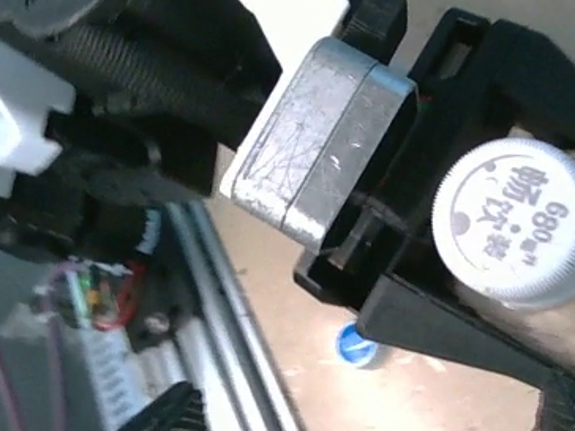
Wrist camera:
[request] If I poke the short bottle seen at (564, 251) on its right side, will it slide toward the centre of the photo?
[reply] yes
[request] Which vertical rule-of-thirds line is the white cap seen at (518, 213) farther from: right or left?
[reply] left
